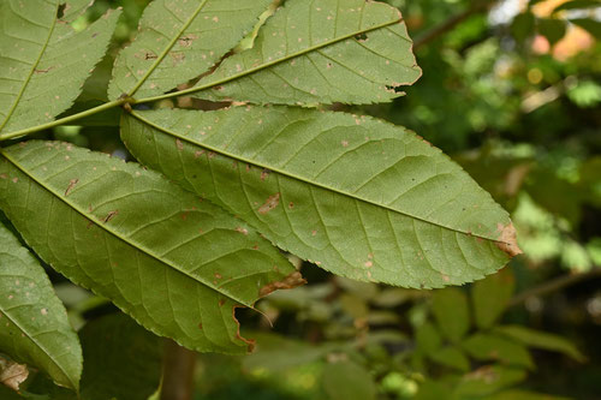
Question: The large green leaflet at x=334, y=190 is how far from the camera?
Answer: 24.9cm.

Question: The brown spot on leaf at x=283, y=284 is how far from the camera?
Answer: 25.2cm.

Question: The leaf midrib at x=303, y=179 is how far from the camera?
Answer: 24.9cm.

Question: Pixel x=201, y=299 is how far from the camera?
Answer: 25.0cm.

